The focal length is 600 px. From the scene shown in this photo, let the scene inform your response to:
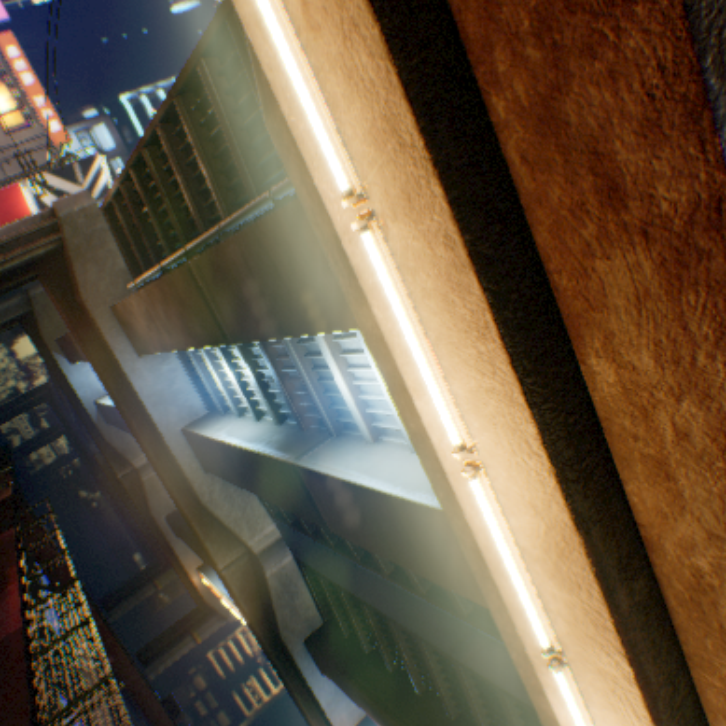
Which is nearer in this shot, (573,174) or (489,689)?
(573,174)

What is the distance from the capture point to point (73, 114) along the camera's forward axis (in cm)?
5803

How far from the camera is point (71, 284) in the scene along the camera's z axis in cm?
2277

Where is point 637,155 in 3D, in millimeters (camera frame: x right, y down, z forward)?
(1642, -1243, 3804)

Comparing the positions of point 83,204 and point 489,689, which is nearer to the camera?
point 489,689

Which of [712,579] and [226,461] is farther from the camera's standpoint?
[226,461]

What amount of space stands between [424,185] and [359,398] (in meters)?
9.42

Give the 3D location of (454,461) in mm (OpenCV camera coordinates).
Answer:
(878, 993, 5933)

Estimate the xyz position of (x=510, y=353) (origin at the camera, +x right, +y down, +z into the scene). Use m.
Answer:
(1.09, -0.06, 4.59)

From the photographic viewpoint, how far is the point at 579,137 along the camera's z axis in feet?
13.2

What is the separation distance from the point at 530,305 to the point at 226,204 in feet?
34.8

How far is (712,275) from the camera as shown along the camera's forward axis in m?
3.81

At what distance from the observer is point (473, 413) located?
529 centimetres

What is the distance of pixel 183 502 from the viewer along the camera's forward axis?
24.9 metres

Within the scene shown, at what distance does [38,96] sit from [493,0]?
3518cm

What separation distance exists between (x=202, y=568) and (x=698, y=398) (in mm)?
50649

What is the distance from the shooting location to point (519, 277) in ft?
15.3

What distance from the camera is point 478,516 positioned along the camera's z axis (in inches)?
240

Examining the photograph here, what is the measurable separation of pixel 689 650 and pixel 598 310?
3484 millimetres

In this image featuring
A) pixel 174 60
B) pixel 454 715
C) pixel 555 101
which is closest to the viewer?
pixel 555 101

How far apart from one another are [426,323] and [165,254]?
16.2m

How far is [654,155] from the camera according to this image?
12.2ft

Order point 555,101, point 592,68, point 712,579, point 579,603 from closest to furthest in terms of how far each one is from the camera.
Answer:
point 592,68 < point 555,101 < point 712,579 < point 579,603
